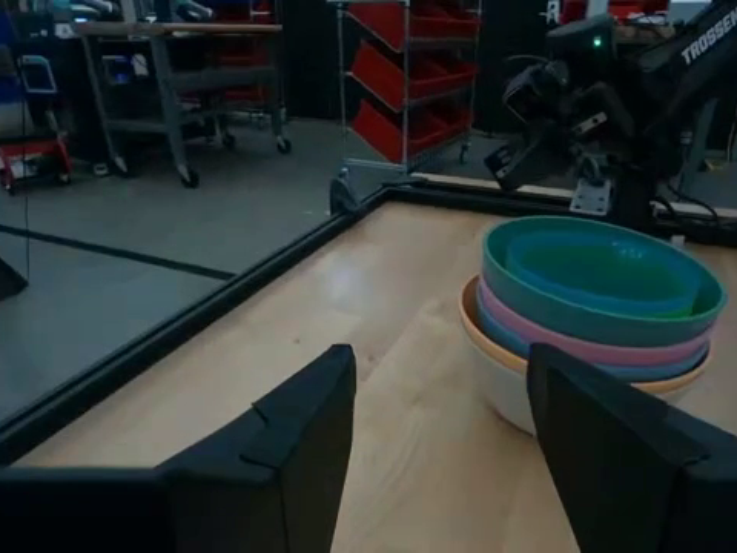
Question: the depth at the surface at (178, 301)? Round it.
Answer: 204 cm

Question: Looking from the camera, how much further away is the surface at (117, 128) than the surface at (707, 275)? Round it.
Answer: 322 cm

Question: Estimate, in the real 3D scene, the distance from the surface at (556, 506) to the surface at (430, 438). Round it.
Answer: 9 cm

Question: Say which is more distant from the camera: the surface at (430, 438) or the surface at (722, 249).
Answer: The surface at (722, 249)

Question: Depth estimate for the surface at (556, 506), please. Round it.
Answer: 29 cm

